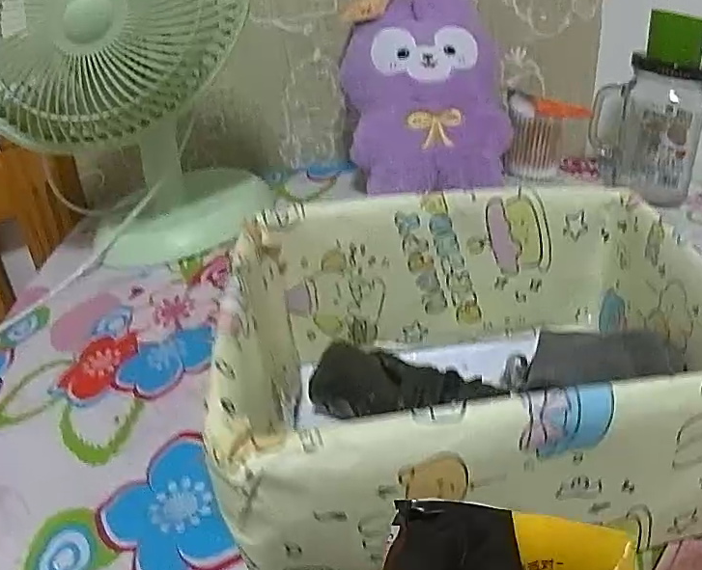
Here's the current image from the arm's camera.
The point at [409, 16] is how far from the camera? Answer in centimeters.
The image puts the point at [409, 16] at a depth of 51.4 centimetres.
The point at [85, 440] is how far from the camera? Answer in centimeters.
The image puts the point at [85, 440] at a depth of 30.8 centimetres.
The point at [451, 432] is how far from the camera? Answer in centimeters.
The image puts the point at [451, 432] at a depth of 14.9 centimetres.
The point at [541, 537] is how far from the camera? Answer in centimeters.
The image puts the point at [541, 537] at a depth of 9.6 centimetres.
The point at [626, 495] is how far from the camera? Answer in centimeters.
The image puts the point at [626, 495] at a depth of 17.2 centimetres.
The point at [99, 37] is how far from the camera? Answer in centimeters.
The image puts the point at [99, 37] at a depth of 34.5 centimetres.
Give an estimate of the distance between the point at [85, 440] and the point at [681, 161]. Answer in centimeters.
Taking depth into account, the point at [85, 440] and the point at [681, 161] are 51.1 centimetres apart.
